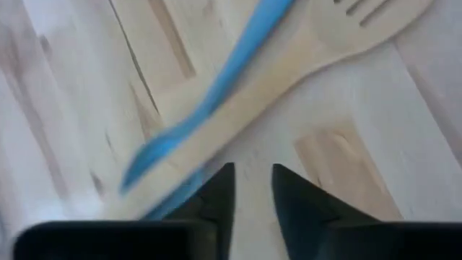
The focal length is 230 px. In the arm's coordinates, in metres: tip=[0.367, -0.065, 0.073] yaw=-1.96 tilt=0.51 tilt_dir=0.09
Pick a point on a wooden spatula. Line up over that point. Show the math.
Wooden spatula: pixel (343, 25)
Going straight down, the gripper lands at: (269, 166)
Gap right in the image ~ 0.054 m
Gap up in the image ~ 0.096 m
Image right, in the arm's axes = (cos(yaw), sin(yaw)) = (cos(-1.96), sin(-1.96)) = (-0.379, -0.925)
Image up, in the arm's axes = (-sin(yaw), cos(yaw)) = (0.925, -0.379)
Move = gap right * image right + gap up * image up = 0.054 * (-0.379, -0.925) + 0.096 * (0.925, -0.379) = (0.068, -0.086) m
Goal = tip + move = (0.367, -0.065) + (0.068, -0.086) = (0.435, -0.151) m
Length of the move = sqrt(0.068**2 + (-0.086)**2) = 0.110 m
Lined up already (within 0.02 m)? 0.110 >= 0.02, so no
